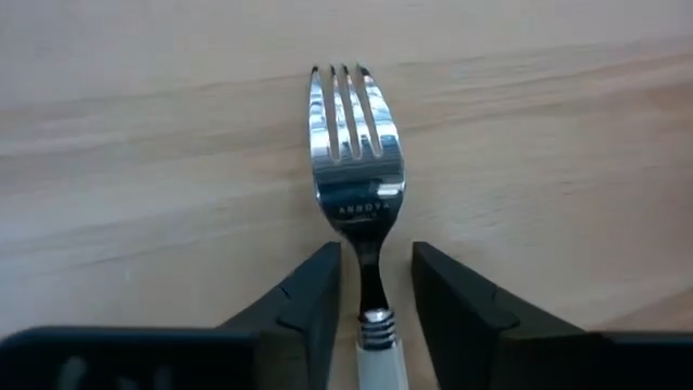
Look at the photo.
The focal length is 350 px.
> distance camera the pale-handled fork located at (357, 174)
Answer in m.
Looking through the camera, the pale-handled fork located at (357, 174) is about 0.082 m away.
> The point at (363, 316) vs the point at (613, 202): is the first one nearer the camera?
Yep
> What's the z-distance of the point at (642, 182) from the camera in m?
The camera's distance to the point at (642, 182) comes out to 0.123 m.
> Give the depth of the point at (389, 350) relative to the camera. Answer in m.
The point at (389, 350) is at a depth of 0.089 m.
> the depth at the point at (422, 170) in m?
Seen from the camera, the point at (422, 170) lies at a depth of 0.111 m.
